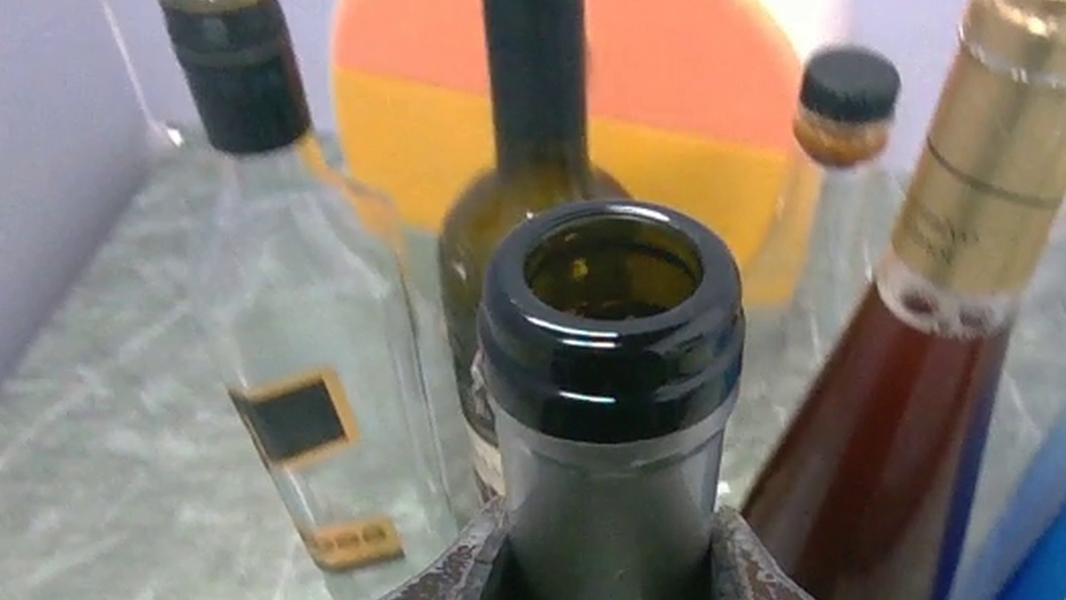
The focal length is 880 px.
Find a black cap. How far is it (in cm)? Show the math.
Position in the image: (850, 82)
Endpoints: (801, 85), (898, 85)
Size in the image = 898 - 801 = 97 px
Real size ≈ 2.8 cm
Depth = focal length · real size / size in the image = 880 · 2.8 / 97 = 25.4 cm
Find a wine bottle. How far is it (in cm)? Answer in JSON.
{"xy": [540, 47], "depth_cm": 23.2}
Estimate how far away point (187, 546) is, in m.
0.425
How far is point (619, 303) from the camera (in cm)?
11.1
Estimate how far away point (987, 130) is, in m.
0.156
